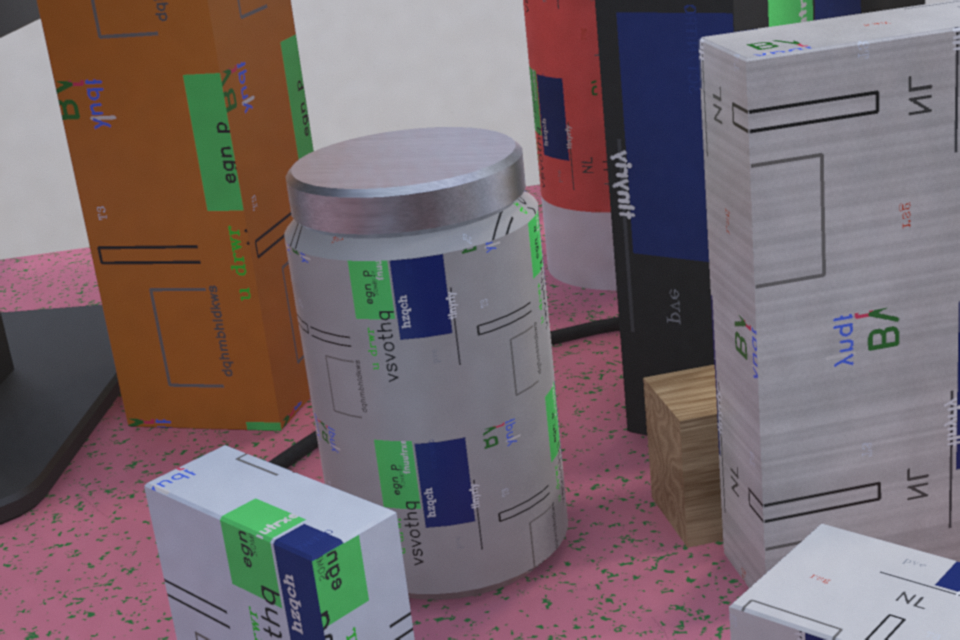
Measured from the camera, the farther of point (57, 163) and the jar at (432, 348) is point (57, 163).
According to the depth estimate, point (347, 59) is 321.2 cm from the camera.
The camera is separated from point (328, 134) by 323.8 cm.
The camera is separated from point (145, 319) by 58.5 cm.
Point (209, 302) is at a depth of 57.3 cm.
